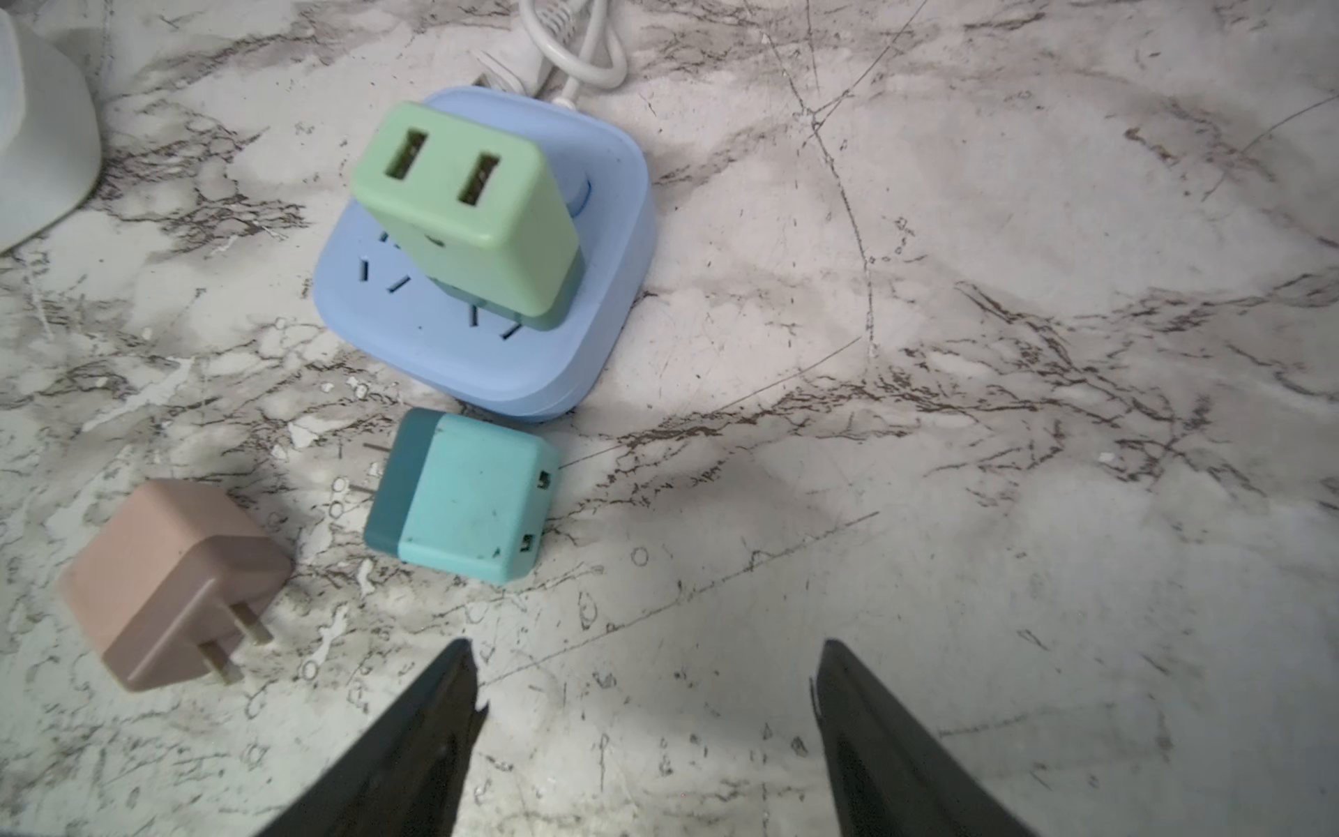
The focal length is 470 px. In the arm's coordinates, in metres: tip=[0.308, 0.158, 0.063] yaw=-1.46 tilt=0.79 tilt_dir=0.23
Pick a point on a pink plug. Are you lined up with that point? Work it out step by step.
Pink plug: pixel (173, 579)
Going straight down, the gripper lands at: (664, 632)
Offset right in the image ≈ -0.141 m
Offset up in the image ≈ 0.015 m
Image right, in the arm's axes = (cos(yaw), sin(yaw)) = (cos(-1.46), sin(-1.46)) = (0.111, -0.994)
Image up, in the arm's axes = (-sin(yaw), cos(yaw)) = (0.994, 0.111)
Move = offset right × image right + offset up × image up = -0.141 × (0.111, -0.994) + 0.015 × (0.994, 0.111) = (-0.001, 0.142) m
Target = tip + move = (0.308, 0.158) + (-0.001, 0.142) = (0.307, 0.300) m
Distance to move = √((-0.001)² + 0.142²) = 0.142 m
Lined up (within 0.02 m)? 0.142 ≥ 0.02, so no
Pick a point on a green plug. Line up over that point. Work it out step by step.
Green plug: pixel (464, 210)
Going straight down, the gripper lands at: (664, 632)
Offset right in the image ≈ -0.034 m
Offset up in the image ≈ 0.083 m
Image right, in the arm's axes = (cos(yaw), sin(yaw)) = (cos(-1.46), sin(-1.46)) = (0.111, -0.994)
Image up, in the arm's axes = (-sin(yaw), cos(yaw)) = (0.994, 0.111)
Move = offset right × image right + offset up × image up = -0.034 × (0.111, -0.994) + 0.083 × (0.994, 0.111) = (0.079, 0.043) m
Target = tip + move = (0.308, 0.158) + (0.079, 0.043) = (0.387, 0.201) m
Distance to move = √(0.079² + 0.043²) = 0.090 m
Lined up to begin with (within 0.02 m)? 0.090 ≥ 0.02, so no
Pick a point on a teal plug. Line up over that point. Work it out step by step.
Teal plug: pixel (464, 496)
Going straight down, the gripper lands at: (664, 632)
Offset right in the image ≈ -0.054 m
Offset up in the image ≈ 0.036 m
Image right, in the arm's axes = (cos(yaw), sin(yaw)) = (cos(-1.46), sin(-1.46)) = (0.111, -0.994)
Image up, in the arm's axes = (-sin(yaw), cos(yaw)) = (0.994, 0.111)
Move = offset right × image right + offset up × image up = -0.054 × (0.111, -0.994) + 0.036 × (0.994, 0.111) = (0.030, 0.058) m
Target = tip + move = (0.308, 0.158) + (0.030, 0.058) = (0.338, 0.216) m
Distance to move = √(0.030² + 0.058²) = 0.065 m
Lined up to begin with (within 0.02 m)? 0.065 ≥ 0.02, so no
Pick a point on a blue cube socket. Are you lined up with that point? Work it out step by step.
Blue cube socket: pixel (602, 239)
Going straight down, the gripper lands at: (664, 632)
Offset right in the image ≈ -0.015 m
Offset up in the image ≈ 0.108 m
Image right, in the arm's axes = (cos(yaw), sin(yaw)) = (cos(-1.46), sin(-1.46)) = (0.111, -0.994)
Image up, in the arm's axes = (-sin(yaw), cos(yaw)) = (0.994, 0.111)
Move = offset right × image right + offset up × image up = -0.015 × (0.111, -0.994) + 0.108 × (0.994, 0.111) = (0.106, 0.027) m
Target = tip + move = (0.308, 0.158) + (0.106, 0.027) = (0.414, 0.185) m
Distance to move = √(0.106² + 0.027²) = 0.109 m
Lined up (within 0.02 m)? 0.109 ≥ 0.02, so no
